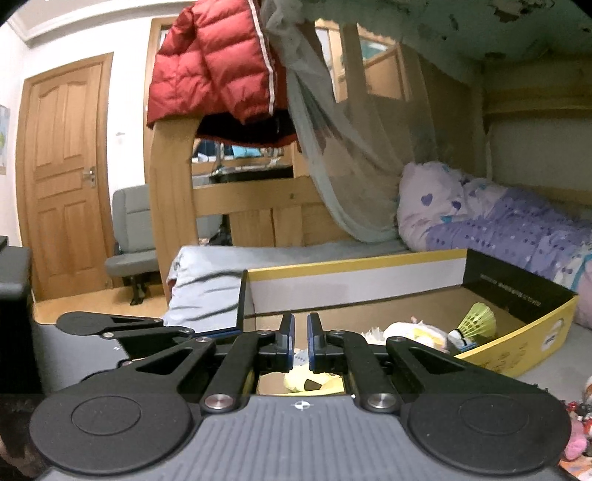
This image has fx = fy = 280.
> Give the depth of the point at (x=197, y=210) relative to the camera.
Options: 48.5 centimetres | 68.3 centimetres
68.3 centimetres
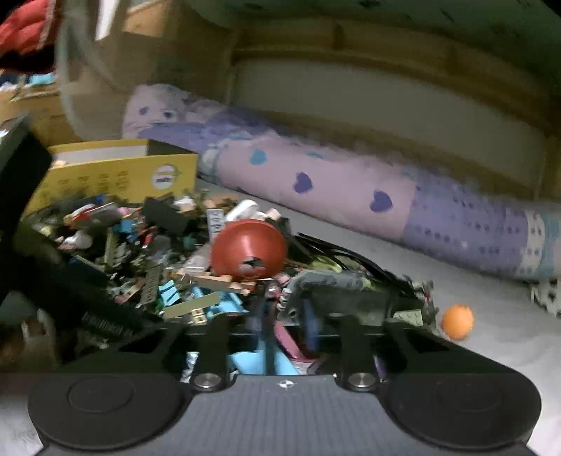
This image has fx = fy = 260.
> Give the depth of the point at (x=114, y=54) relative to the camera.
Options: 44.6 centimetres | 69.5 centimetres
69.5 centimetres
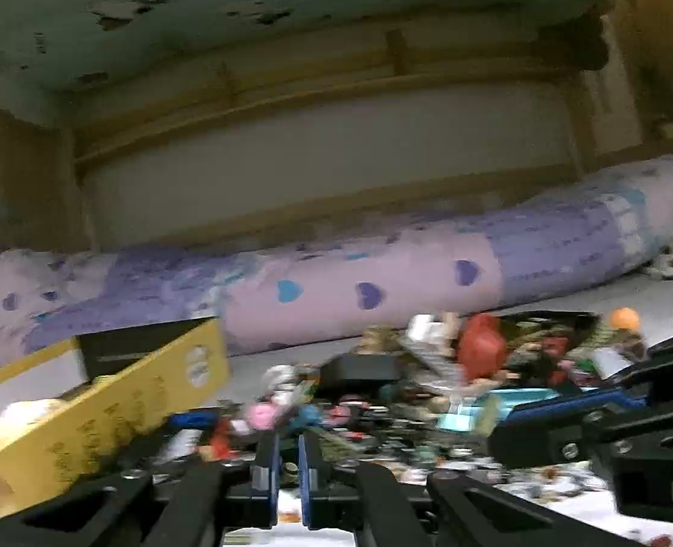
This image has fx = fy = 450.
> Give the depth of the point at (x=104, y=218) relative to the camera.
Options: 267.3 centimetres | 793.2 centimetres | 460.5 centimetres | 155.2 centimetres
155.2 centimetres
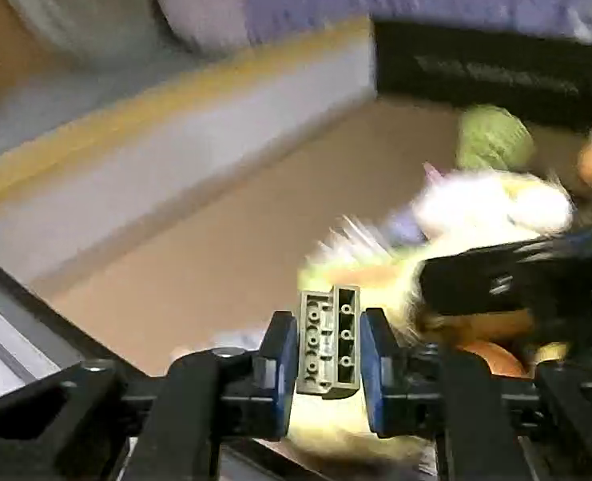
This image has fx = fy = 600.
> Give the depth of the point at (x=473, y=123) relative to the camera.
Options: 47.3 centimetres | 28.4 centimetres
47.3 centimetres
